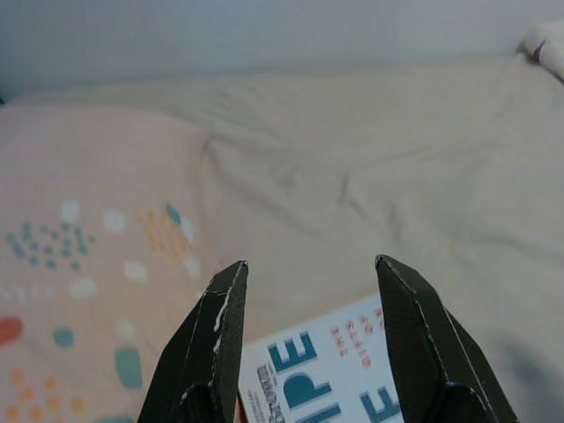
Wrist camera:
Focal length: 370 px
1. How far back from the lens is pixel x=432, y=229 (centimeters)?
48.4 cm.
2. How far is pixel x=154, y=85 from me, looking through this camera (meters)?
0.810 m.
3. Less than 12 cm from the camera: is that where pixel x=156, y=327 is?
No.
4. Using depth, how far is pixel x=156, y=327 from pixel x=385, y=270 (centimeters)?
21.1 cm.
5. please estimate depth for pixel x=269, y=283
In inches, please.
16.6 in.
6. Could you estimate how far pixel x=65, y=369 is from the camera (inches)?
8.8 in.
